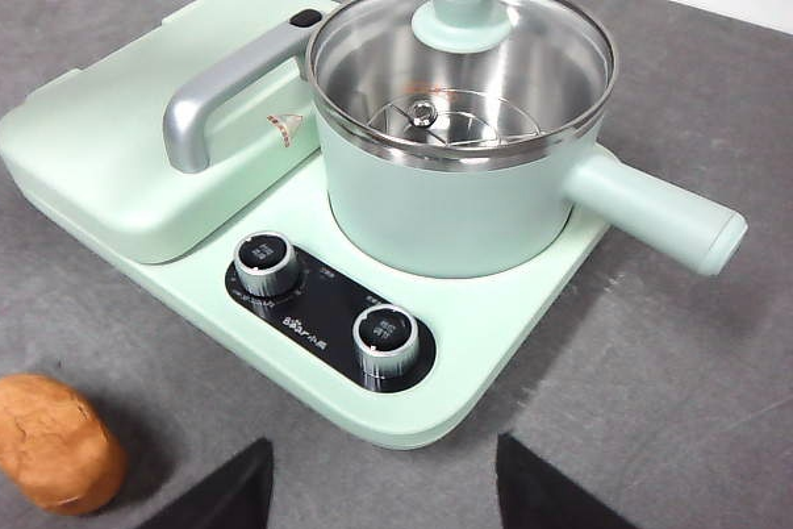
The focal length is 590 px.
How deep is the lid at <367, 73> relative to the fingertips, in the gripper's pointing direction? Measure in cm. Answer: 26.1 cm.
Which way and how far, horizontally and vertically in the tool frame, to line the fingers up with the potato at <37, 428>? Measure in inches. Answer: Left by 6.9 in, then down by 3.6 in.
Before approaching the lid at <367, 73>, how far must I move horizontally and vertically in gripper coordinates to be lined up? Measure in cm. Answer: Left by 0.9 cm, then up by 7.8 cm.
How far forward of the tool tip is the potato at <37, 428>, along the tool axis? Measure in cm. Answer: 15.6 cm.
